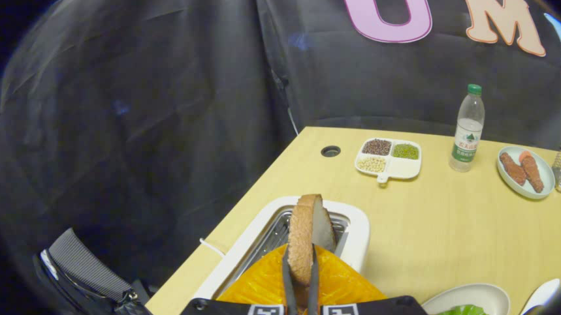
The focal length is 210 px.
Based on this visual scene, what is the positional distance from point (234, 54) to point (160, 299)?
851mm

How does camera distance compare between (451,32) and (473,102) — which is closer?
(473,102)

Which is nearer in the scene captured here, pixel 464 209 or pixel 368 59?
pixel 464 209

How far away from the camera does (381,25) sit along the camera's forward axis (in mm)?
536

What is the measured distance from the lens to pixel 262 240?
0.193m

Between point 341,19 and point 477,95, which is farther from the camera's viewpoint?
point 341,19

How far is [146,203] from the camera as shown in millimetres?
629

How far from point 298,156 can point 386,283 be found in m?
0.441

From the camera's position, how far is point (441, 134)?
63.3cm

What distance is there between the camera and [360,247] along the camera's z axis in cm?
15.6

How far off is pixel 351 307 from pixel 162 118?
72.6 cm

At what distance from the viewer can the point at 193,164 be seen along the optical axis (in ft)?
2.430

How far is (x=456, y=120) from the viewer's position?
1.875 feet

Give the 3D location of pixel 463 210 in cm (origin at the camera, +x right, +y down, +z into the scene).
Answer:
(35.6, 11.8, 29.5)

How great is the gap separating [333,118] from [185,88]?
57.8 centimetres

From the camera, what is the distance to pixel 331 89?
77.2 centimetres

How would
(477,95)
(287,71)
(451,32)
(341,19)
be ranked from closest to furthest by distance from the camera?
(477,95) < (451,32) < (341,19) < (287,71)

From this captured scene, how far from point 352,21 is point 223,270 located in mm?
847

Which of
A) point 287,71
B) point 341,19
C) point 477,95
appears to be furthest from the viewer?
point 287,71

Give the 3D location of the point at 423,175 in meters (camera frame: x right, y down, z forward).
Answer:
(0.329, 0.046, 0.415)

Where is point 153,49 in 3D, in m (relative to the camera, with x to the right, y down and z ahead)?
(-0.419, -0.396, 0.507)

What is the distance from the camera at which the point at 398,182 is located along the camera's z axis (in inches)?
16.51

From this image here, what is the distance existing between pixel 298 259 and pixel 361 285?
0.040 m
